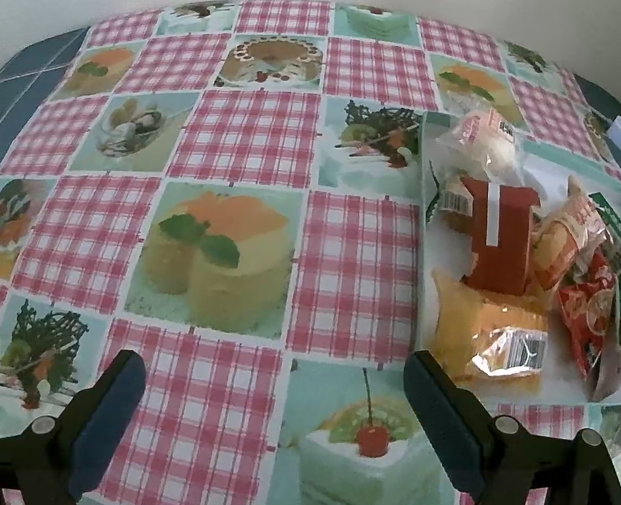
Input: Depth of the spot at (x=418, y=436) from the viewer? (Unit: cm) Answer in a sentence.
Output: Measured from the camera, the spot at (x=418, y=436) is 18 centimeters away.
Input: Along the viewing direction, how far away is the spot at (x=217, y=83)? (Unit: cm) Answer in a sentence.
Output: Looking through the camera, the spot at (x=217, y=83) is about 33 centimeters away.
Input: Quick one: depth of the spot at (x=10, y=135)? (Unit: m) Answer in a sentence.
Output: The range from the camera to the spot at (x=10, y=135) is 0.31 meters.
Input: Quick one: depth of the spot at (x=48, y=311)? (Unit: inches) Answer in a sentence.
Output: The range from the camera to the spot at (x=48, y=311) is 8 inches.
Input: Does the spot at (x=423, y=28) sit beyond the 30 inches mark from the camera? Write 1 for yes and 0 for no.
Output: 0
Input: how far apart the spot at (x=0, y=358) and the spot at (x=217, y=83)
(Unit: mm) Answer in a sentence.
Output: Going straight from the spot at (x=0, y=358) to the spot at (x=217, y=83) covers 345 millimeters.
